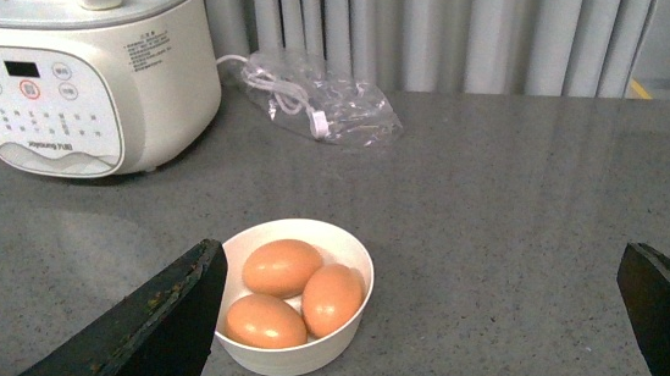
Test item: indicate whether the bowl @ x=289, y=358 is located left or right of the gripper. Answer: left
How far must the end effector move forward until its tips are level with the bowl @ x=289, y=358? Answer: 11 centimeters
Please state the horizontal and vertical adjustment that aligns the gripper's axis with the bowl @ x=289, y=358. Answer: 6 centimeters left; 19 centimeters down
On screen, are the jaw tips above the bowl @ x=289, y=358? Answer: yes
